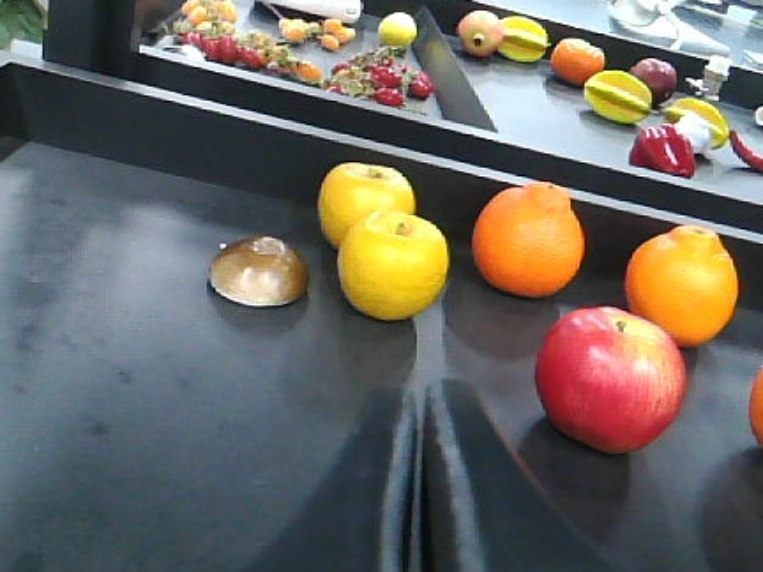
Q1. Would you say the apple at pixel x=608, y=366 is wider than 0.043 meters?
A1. yep

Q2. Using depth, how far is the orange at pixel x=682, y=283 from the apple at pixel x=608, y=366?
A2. approx. 0.191 meters

